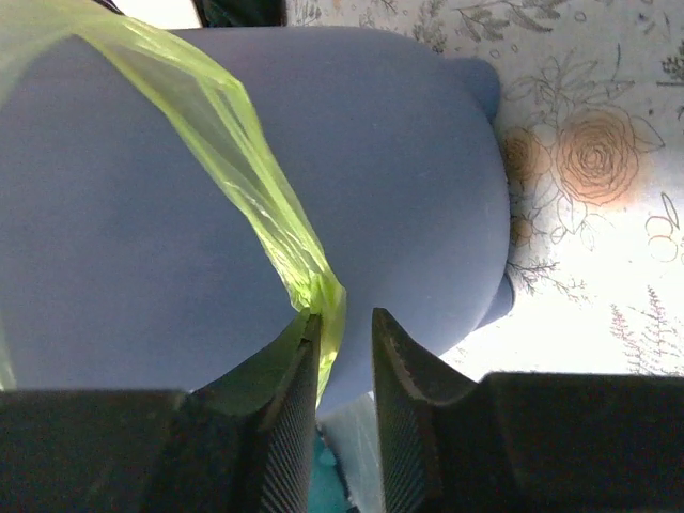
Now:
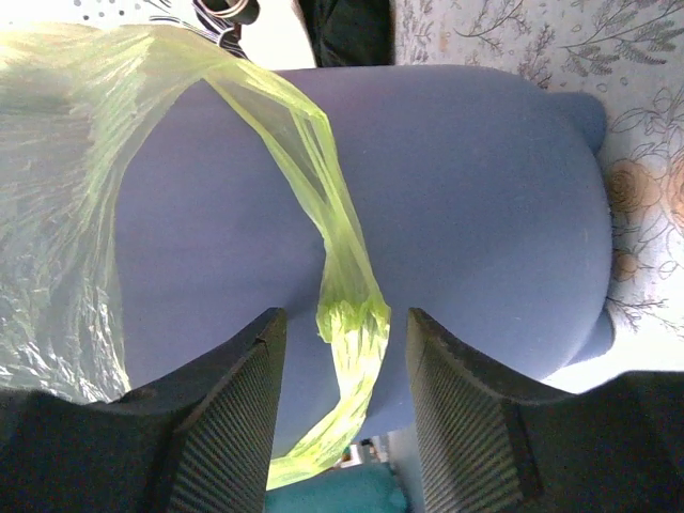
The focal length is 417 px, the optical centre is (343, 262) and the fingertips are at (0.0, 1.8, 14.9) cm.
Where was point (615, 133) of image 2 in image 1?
[508, 100]
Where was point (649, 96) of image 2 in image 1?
[538, 65]
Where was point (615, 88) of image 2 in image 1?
[506, 54]
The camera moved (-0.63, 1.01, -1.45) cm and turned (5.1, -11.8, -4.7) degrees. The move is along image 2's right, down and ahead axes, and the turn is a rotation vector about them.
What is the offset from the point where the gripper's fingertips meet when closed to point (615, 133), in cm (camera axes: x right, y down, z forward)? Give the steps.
Match in image 1: (508, 100)
Lens distortion: small, but the parallax is too slight for a reliable depth
Depth ≈ 20.1 cm
Right of the camera ≈ 13.3 cm
Down from the camera ≈ -6.3 cm
Offset = (right, down, depth) − fingertips = (13.3, -6.3, 20.1) − (0.0, 1.8, 14.9) = (13.3, -8.1, 5.2) cm
If I closed now, would that point be between the fingertips? no
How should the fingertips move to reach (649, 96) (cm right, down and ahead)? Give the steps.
Match in image 1: (538, 65)
Lens distortion: small, but the parallax is too slight for a reliable depth
Depth ≈ 18.1 cm
Right of the camera ≈ 13.5 cm
Down from the camera ≈ -7.3 cm
Offset = (right, down, depth) − fingertips = (13.5, -7.3, 18.1) − (0.0, 1.8, 14.9) = (13.5, -9.1, 3.2) cm
If I closed now, would that point be between the fingertips? no
